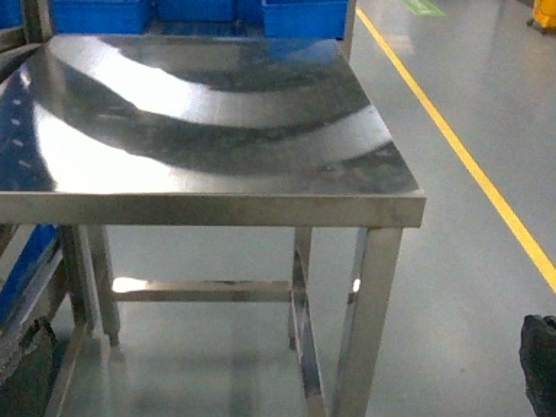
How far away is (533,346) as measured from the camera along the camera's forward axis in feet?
0.33

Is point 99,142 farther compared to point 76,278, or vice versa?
point 76,278

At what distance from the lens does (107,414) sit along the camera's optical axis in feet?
4.21

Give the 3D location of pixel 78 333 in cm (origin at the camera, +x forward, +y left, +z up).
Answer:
(140.2, 49.1, -31.0)

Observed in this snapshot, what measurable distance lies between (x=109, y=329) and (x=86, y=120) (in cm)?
81.5

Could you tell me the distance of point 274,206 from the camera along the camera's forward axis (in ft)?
1.94

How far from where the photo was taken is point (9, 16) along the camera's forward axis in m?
1.06

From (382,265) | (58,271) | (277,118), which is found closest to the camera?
(382,265)

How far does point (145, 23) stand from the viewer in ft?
9.11

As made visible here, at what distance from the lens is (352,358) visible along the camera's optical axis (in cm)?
71.4

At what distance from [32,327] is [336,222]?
521 mm

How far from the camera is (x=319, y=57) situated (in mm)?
1034

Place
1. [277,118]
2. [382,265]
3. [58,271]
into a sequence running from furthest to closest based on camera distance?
[58,271], [277,118], [382,265]

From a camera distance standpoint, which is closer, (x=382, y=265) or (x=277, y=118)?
(x=382, y=265)

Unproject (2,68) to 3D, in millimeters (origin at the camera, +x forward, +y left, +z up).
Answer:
(895, 438, 223)

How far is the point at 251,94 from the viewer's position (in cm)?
85.4

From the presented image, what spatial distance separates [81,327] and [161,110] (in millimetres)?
832

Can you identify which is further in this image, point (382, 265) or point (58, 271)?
point (58, 271)

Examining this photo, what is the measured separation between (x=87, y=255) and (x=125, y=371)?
30.9 cm

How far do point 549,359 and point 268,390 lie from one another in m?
1.34

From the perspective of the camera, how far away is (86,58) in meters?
0.98

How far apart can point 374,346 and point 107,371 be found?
0.90 m

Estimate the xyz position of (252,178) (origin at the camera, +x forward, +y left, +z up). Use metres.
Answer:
(0.616, 0.027, 0.031)
